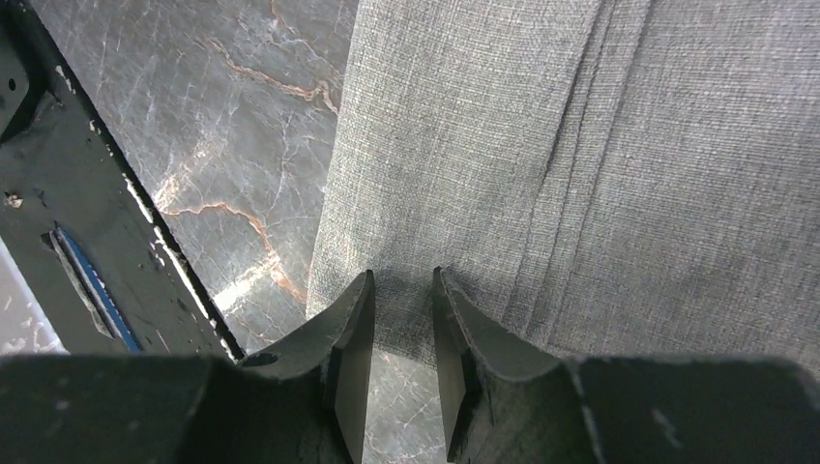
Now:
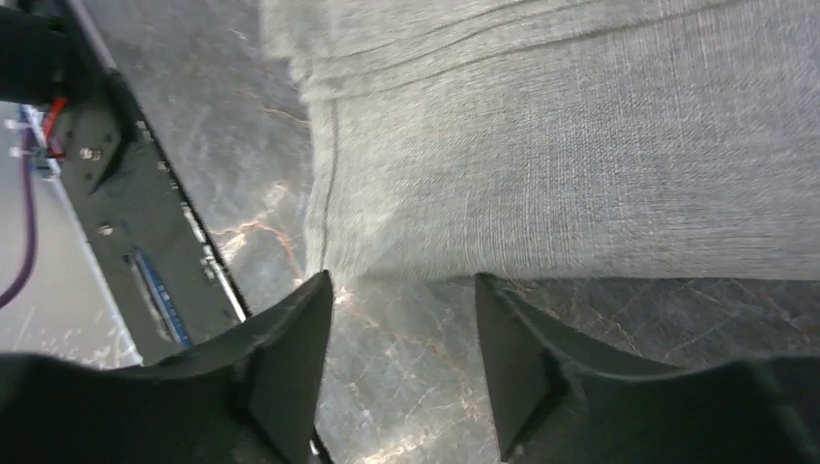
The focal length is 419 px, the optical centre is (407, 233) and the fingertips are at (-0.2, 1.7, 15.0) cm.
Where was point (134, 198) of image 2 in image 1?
[54, 163]
